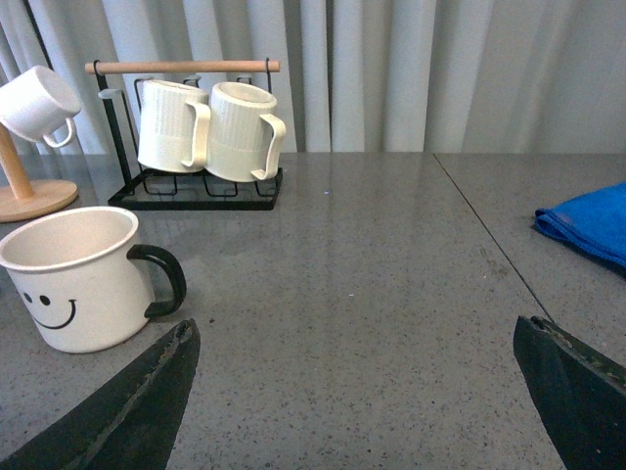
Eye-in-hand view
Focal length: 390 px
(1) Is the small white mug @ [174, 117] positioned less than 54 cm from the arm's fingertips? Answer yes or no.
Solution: Yes
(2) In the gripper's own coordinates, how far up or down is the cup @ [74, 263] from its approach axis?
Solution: The up/down move of the end effector in its own frame that lines it up with the cup @ [74, 263] is 7.5 cm down.
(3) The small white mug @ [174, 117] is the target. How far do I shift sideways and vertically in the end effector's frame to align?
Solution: Shift 17.3 cm to the left and 3.5 cm down.
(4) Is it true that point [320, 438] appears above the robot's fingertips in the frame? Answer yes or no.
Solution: No.
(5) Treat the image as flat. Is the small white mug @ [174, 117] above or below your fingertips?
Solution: In the image, the small white mug @ [174, 117] is above the fingertips.
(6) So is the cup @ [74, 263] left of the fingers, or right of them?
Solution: It's left for the cup @ [74, 263].
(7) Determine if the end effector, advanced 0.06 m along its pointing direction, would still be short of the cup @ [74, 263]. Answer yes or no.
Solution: Yes
